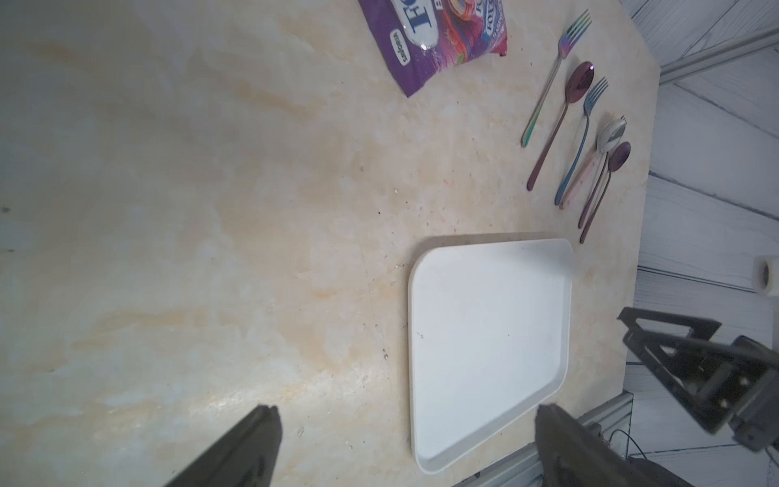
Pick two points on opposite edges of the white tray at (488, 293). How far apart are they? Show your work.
True size ~ 22.7 cm
Opposite edges: (489, 243), (494, 433)
Size in pixels = sqrt((494 - 489)**2 + (433 - 243)**2) = 190 px
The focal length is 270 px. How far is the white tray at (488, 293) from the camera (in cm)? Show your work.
Depth = focal length * true size / size in pixels = 270 * 22.7 / 190 = 32.3 cm
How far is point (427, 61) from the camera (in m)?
0.220
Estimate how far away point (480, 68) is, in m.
0.294
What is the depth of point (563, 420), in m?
0.079
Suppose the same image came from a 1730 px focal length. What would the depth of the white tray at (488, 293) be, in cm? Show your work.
Depth = focal length * true size / size in pixels = 1730 * 22.7 / 190 = 206.7 cm
